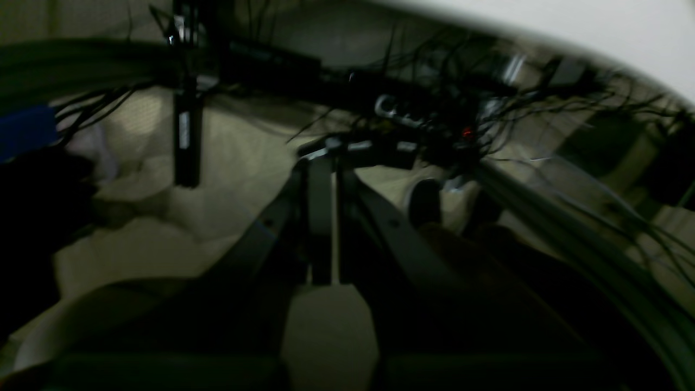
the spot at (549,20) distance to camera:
131 millimetres
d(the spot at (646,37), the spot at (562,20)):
42 millimetres
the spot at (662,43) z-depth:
134 millimetres
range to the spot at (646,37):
134 millimetres
